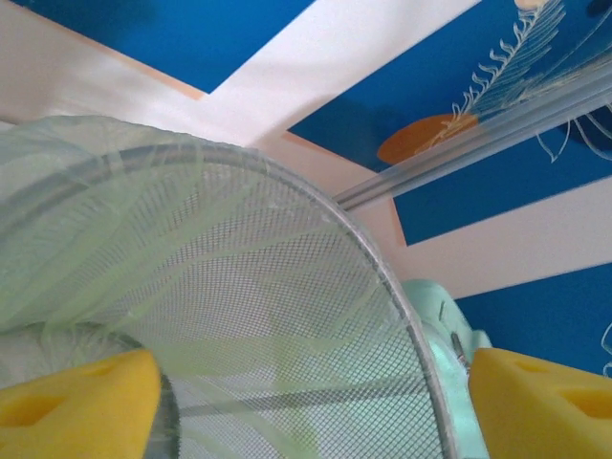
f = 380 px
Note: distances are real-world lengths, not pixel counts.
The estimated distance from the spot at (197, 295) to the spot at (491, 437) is 23.2 cm.
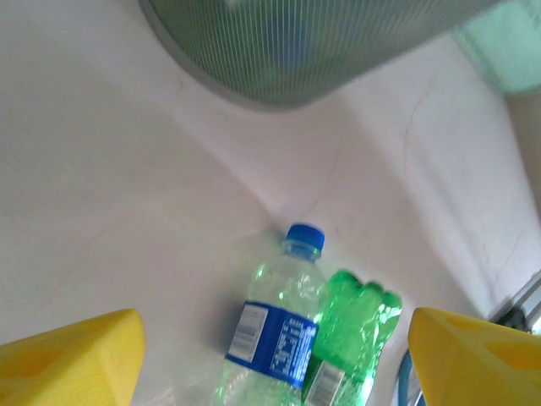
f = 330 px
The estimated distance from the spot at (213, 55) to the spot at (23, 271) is 18.1 cm.
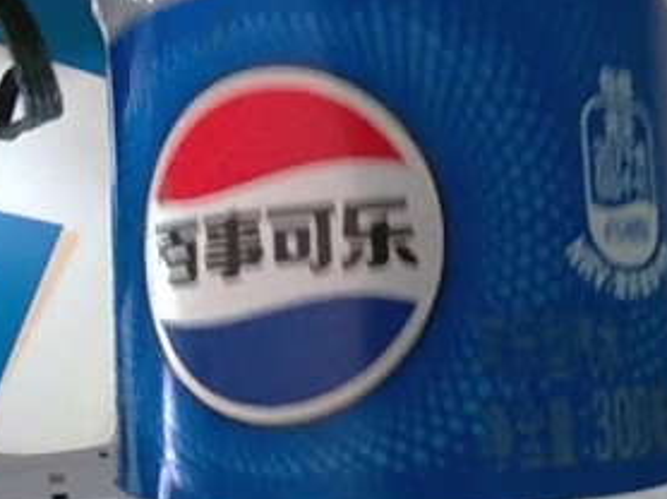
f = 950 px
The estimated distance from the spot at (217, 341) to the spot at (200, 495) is 1.3 cm.
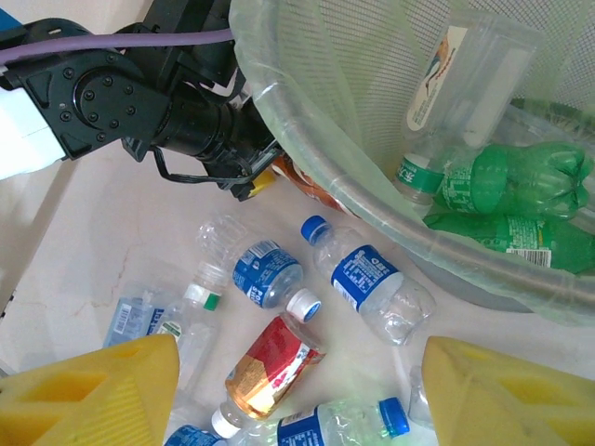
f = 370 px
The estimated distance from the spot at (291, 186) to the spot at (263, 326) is 17.1 cm.
